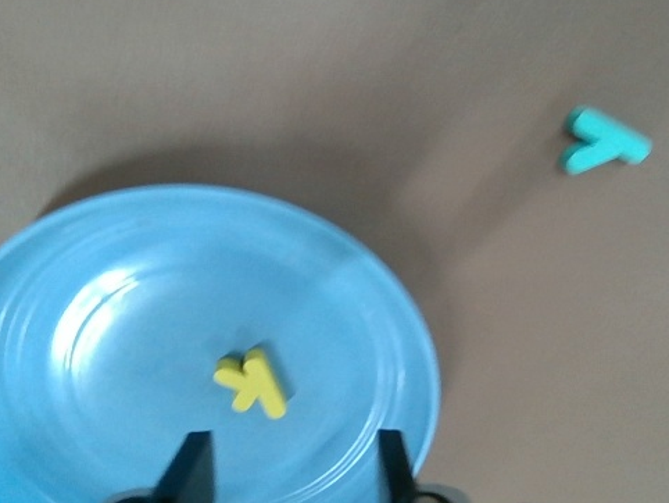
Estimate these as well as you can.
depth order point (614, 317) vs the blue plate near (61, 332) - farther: point (614, 317)
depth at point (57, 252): 0.195 m
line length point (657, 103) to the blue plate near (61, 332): 0.256 m
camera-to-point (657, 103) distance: 0.213 m
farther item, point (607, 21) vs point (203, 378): point (203, 378)
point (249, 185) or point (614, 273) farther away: point (614, 273)
